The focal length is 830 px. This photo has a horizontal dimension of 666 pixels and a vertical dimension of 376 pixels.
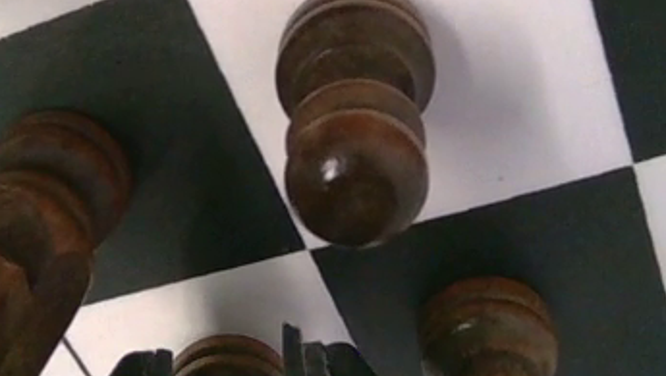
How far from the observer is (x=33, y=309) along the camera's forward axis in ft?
0.238

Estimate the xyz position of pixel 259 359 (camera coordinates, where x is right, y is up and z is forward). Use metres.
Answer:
(-0.009, -0.020, 0.098)

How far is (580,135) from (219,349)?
0.048 m

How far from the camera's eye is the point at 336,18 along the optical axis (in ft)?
0.251

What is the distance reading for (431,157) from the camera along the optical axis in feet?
0.304

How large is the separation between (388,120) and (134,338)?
60mm

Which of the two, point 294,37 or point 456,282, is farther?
point 456,282

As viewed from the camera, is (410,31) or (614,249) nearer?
(410,31)

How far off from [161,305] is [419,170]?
53 mm

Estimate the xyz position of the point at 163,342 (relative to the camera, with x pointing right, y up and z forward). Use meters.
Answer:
(-0.023, -0.020, 0.110)

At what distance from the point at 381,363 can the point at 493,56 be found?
0.146 ft

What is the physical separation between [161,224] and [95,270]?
12 millimetres

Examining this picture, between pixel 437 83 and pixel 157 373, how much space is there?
0.132ft

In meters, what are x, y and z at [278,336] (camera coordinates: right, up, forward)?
(-0.007, -0.019, 0.108)

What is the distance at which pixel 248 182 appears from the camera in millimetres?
95

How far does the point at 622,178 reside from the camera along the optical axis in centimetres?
9.4

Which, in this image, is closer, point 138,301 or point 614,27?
point 614,27

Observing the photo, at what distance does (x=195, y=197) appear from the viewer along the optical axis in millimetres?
96

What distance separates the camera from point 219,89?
0.088 metres

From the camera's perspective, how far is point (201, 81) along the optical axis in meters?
0.088

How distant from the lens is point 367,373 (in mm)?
80
